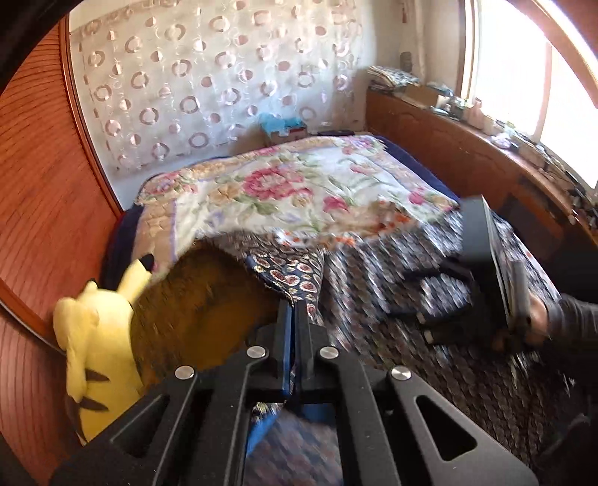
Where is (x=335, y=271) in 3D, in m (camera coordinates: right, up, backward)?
(0.055, -0.026, -0.294)

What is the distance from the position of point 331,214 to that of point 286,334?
0.733m

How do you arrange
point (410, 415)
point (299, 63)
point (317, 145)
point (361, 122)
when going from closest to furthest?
1. point (410, 415)
2. point (317, 145)
3. point (299, 63)
4. point (361, 122)

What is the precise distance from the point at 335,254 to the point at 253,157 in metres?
0.971

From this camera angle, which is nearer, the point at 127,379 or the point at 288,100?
the point at 127,379

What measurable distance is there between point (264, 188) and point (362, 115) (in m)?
1.574

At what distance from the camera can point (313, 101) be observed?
162.6 centimetres

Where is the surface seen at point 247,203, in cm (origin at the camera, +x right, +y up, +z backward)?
(-16.9, 18.0, -85.4)

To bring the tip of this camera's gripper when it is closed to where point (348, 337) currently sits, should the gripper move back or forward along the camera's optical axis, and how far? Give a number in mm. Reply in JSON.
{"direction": "forward", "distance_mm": 104}

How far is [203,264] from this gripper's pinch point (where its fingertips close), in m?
0.145

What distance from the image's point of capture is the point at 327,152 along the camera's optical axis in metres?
1.122

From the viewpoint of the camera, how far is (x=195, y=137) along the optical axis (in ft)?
5.025

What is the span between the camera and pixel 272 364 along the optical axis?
7.5 centimetres

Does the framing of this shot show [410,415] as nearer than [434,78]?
Yes

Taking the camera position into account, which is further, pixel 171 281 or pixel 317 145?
pixel 317 145

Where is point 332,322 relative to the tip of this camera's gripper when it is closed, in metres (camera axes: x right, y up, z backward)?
(0.044, -0.043, -0.115)

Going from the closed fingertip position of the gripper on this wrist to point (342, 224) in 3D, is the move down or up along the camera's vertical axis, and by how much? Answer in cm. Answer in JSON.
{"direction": "up", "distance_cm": 12.2}

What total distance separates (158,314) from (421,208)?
0.931m

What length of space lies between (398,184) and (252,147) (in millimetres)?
1282

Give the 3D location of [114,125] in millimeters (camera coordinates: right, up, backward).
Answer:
(-1336, 942, -1156)

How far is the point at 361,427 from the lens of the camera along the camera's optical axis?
0.044 m

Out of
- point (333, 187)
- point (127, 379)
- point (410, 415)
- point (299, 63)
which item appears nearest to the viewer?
point (410, 415)

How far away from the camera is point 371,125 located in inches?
72.67

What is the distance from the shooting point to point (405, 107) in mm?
1413

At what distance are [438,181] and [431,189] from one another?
116 mm

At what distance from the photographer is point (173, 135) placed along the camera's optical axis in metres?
1.444

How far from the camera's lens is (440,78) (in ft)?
4.039
